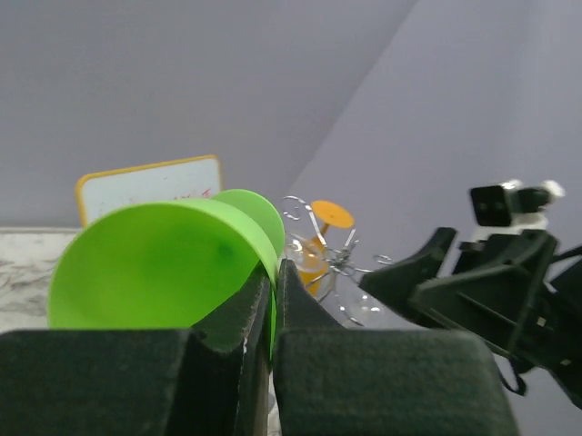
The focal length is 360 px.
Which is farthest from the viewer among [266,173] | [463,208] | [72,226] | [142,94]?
[266,173]

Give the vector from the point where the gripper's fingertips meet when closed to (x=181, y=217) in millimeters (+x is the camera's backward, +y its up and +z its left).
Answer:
(-5, 21, 42)

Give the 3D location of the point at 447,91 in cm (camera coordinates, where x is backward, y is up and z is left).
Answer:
(-82.3, 30.5, -35.8)

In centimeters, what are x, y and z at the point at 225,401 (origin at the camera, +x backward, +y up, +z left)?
(-5.6, -2.8, 1.1)

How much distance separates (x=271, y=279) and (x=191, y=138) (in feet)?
2.30

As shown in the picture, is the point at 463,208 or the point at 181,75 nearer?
the point at 181,75

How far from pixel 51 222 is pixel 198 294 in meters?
0.68

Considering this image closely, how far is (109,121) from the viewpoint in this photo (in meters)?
0.62

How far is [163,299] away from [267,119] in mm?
745

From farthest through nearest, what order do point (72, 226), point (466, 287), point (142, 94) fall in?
1. point (72, 226)
2. point (142, 94)
3. point (466, 287)

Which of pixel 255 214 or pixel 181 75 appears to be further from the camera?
pixel 181 75

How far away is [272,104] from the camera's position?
0.83 meters

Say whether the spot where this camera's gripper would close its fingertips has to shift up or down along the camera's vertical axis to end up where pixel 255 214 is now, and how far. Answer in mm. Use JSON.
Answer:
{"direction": "up", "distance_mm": 25}

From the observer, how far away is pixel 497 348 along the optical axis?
0.827 feet

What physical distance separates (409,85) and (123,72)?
0.65 metres

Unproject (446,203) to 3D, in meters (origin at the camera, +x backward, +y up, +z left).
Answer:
(-0.827, 0.045, -0.356)

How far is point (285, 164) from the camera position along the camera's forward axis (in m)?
1.02

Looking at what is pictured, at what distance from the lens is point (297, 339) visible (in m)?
0.03

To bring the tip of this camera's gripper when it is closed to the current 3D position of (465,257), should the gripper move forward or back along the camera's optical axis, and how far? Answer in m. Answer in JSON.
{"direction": "forward", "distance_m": 0.186}

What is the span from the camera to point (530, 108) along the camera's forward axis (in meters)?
0.72

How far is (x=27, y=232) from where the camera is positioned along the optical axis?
2.151 feet

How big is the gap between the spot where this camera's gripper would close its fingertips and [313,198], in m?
0.93

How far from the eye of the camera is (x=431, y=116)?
2.778ft

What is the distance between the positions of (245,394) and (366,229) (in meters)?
0.93

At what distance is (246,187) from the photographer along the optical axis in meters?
0.99

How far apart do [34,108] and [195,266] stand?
1.784 ft

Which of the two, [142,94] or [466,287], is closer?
[466,287]
